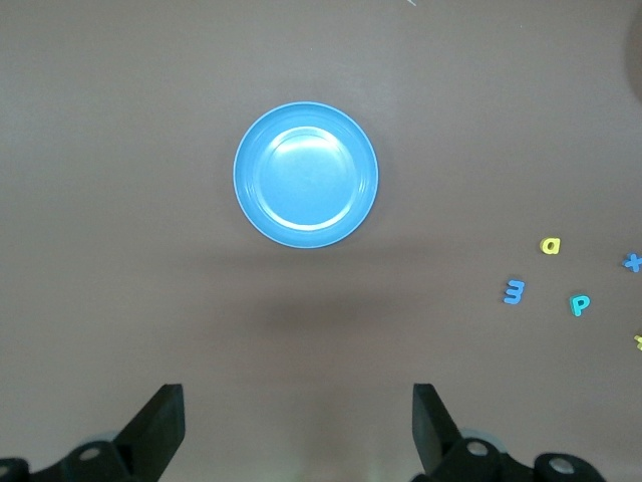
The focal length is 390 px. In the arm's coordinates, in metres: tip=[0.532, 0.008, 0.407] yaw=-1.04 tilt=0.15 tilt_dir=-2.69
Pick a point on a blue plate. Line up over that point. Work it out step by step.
Blue plate: pixel (306, 173)
Spot straight below the gripper: (319, 223)
Error right in the picture ≈ -0.017 m
Error up in the picture ≈ 0.072 m
Picture right, in the arm's axes = (cos(yaw), sin(yaw)) = (cos(-1.04), sin(-1.04)) = (0.506, -0.862)
Picture up, in the arm's axes = (-sin(yaw), cos(yaw)) = (0.862, 0.506)
Move = error right × picture right + error up × picture up = -0.017 × (0.506, -0.862) + 0.072 × (0.862, 0.506) = (0.053, 0.051) m
Target = tip + move = (0.532, 0.008) + (0.053, 0.051) = (0.585, 0.059) m
Length of the move = √(0.053² + 0.051²) = 0.074 m
Already lined up (within 0.02 m)? 0.074 ≥ 0.02, so no
